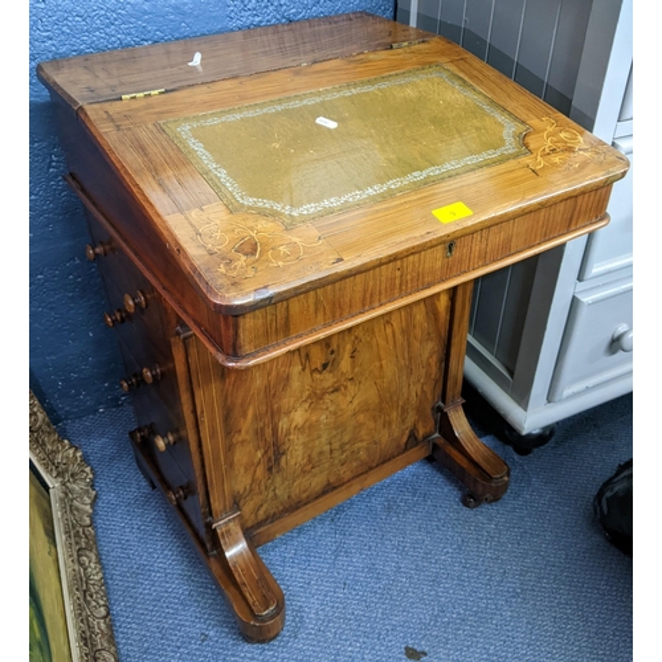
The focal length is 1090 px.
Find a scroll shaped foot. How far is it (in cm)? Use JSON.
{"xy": [246, 583], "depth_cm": 137.4}
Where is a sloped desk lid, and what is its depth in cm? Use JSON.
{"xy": [326, 158], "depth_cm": 110.0}
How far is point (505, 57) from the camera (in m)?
1.335
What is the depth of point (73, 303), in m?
1.555
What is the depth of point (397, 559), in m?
1.506
